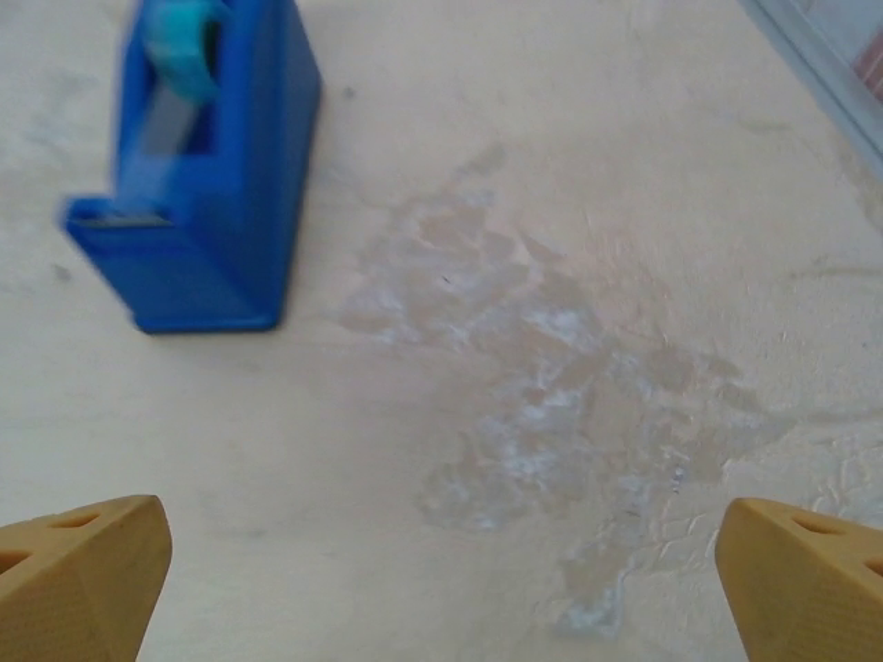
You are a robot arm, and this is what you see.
need to line up on the tape dispenser, how much each way
[inches] left: 3.4 in, up: 1.4 in
